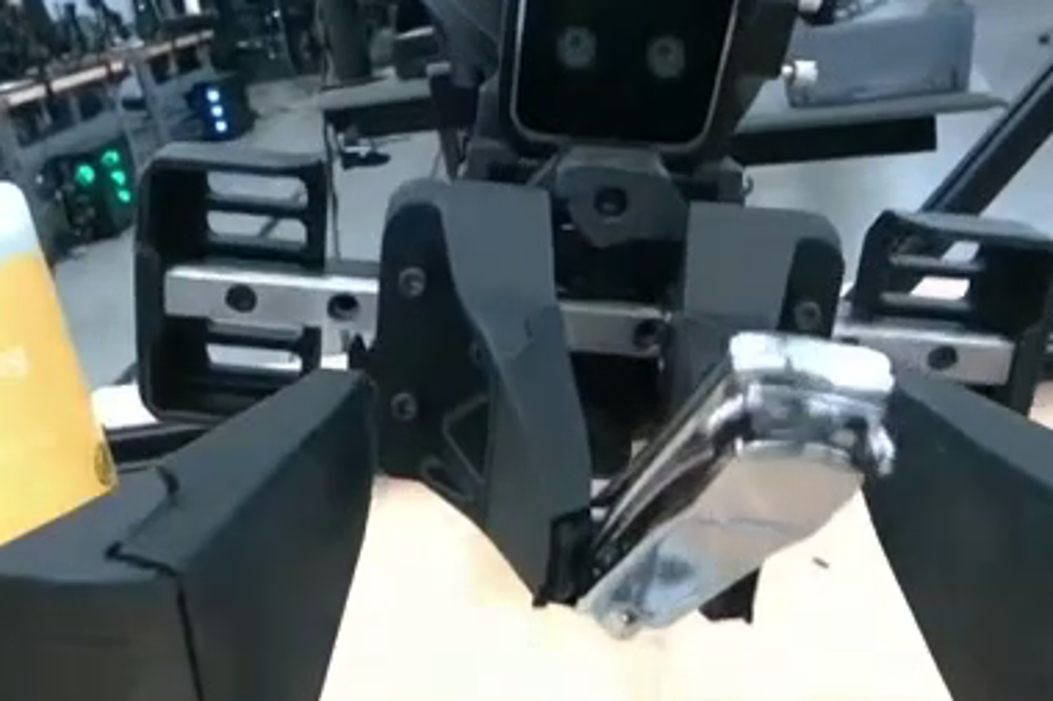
Prompt: Find the true width of the flat silvery packet at pixel (757, 453).
Response: The true width of the flat silvery packet at pixel (757, 453) is 0.7 inches.

